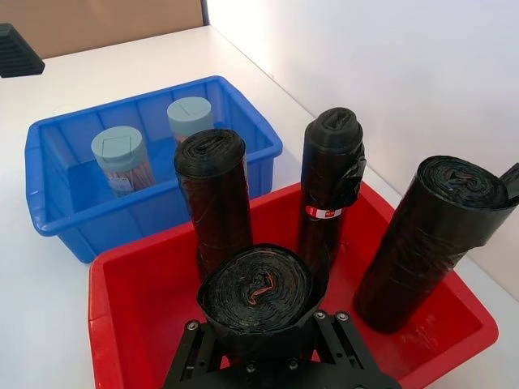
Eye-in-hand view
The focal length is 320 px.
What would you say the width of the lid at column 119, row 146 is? Maybe 4.7 centimeters.
